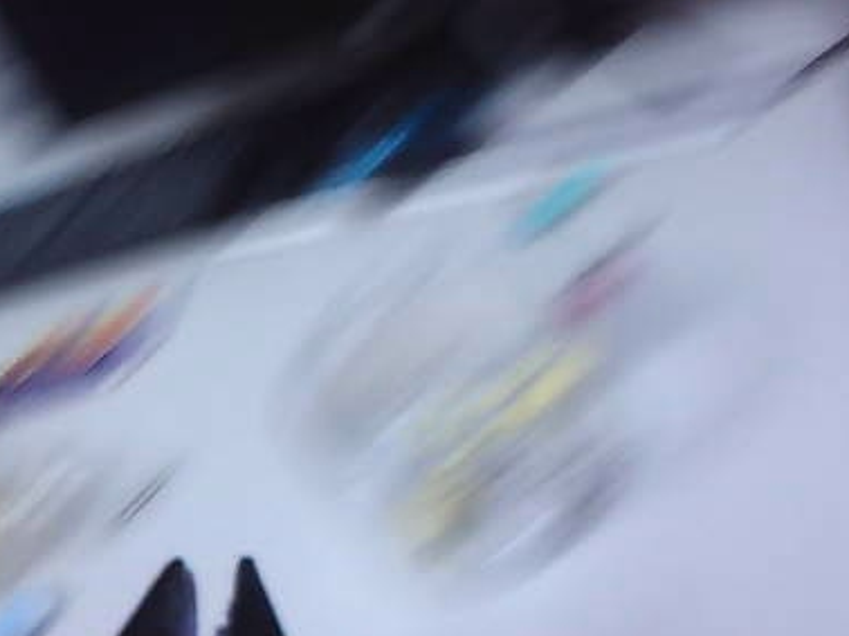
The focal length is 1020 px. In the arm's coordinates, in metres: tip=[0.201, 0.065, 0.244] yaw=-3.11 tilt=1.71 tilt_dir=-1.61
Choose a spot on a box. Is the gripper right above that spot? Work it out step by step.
Box: at (481, 414)
Spot straight below the gripper: below the picture
Gap right in the picture ≈ -0.013 m
Gap up in the picture ≈ 0.249 m
Picture right, in the arm's axes = (cos(yaw), sin(yaw)) = (cos(-3.11), sin(-3.11)) = (-1.000, -0.032)
Picture up, in the arm's axes = (-sin(yaw), cos(yaw)) = (0.032, -1.000)
Move = gap right · picture right + gap up · picture up = -0.013 · (-1.000, -0.032) + 0.249 · (0.032, -1.000) = (0.021, -0.249) m
New position = tip + move = (0.201, 0.065) + (0.021, -0.249) = (0.222, -0.184) m
Distance to move = √(0.021² + (-0.249)²) = 0.250 m
Lined up (within 0.02 m)? 0.250 ≥ 0.02, so no
